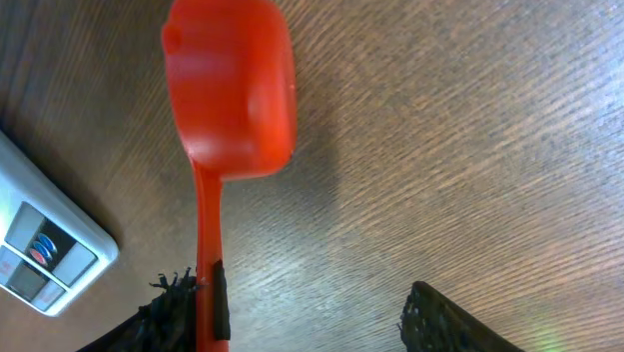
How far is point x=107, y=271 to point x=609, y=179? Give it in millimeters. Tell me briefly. My estimate is 299 millimetres.
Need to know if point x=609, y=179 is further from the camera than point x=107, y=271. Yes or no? no
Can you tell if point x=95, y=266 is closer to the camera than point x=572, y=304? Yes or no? no
